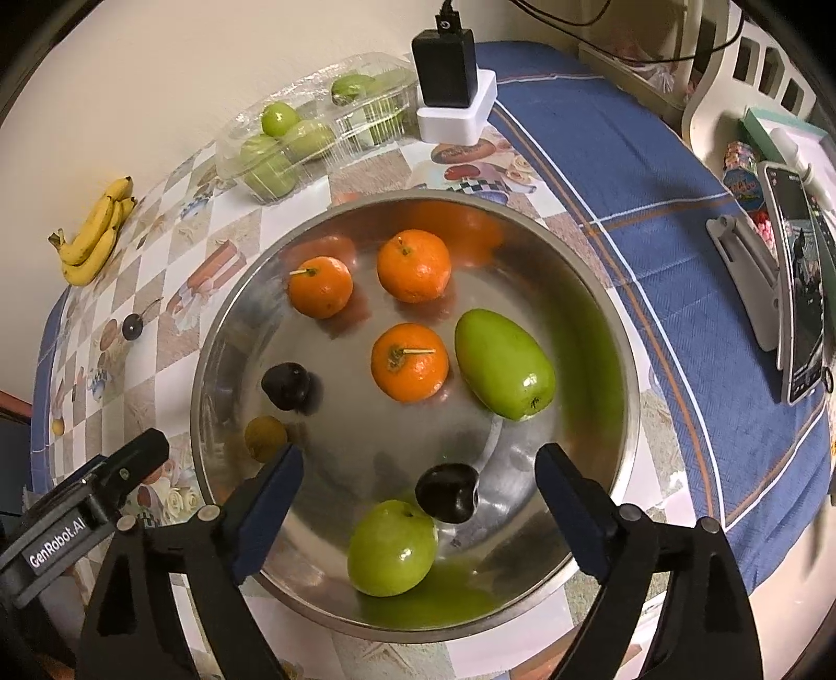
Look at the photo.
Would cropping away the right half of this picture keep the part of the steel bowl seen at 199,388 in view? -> yes
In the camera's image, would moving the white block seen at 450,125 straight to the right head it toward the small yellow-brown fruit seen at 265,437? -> no
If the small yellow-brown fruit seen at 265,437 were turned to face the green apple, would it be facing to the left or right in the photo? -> right
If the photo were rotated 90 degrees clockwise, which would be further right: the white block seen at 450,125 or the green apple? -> the white block
